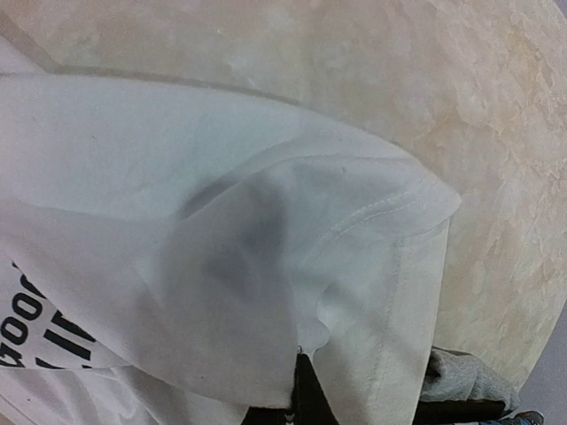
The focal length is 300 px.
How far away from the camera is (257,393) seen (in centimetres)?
7.6

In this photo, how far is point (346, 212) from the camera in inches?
5.85

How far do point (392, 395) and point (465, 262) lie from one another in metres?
0.101

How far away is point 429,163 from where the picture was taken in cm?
15.9

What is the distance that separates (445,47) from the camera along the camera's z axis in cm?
15.5

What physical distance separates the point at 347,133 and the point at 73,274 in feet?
0.466

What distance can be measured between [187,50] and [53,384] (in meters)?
0.196

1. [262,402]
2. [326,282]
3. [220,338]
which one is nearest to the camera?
[262,402]

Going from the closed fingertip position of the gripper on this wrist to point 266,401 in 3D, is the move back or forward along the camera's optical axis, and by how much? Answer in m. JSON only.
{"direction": "back", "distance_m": 0.020}

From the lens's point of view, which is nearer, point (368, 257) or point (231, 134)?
point (231, 134)

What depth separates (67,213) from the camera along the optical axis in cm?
11.5

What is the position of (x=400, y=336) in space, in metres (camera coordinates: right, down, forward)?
(0.062, 0.068, 0.146)

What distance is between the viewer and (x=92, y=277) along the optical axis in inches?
4.27

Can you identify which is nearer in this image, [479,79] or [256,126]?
[256,126]

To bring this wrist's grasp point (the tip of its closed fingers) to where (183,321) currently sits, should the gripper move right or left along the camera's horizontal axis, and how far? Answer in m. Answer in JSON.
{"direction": "left", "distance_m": 0.042}

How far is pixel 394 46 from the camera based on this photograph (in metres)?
0.147

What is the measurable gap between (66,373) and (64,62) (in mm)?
164

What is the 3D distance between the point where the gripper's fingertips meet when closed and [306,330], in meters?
0.057

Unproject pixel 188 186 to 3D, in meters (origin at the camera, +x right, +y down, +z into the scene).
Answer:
(-0.043, -0.011, 0.130)

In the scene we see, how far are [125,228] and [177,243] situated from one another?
1.02 inches

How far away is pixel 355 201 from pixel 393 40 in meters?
0.097

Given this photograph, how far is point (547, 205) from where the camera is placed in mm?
199

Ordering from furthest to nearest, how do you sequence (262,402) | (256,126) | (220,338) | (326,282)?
(326,282) > (256,126) > (220,338) > (262,402)

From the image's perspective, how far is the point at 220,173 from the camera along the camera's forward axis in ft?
0.436

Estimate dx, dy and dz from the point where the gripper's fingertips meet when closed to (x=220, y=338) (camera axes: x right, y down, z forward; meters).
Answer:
(-0.027, -0.002, 0.018)

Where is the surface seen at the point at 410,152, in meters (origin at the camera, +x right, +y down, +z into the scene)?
(0.069, -0.032, 0.155)

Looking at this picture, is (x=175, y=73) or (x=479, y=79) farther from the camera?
(x=479, y=79)
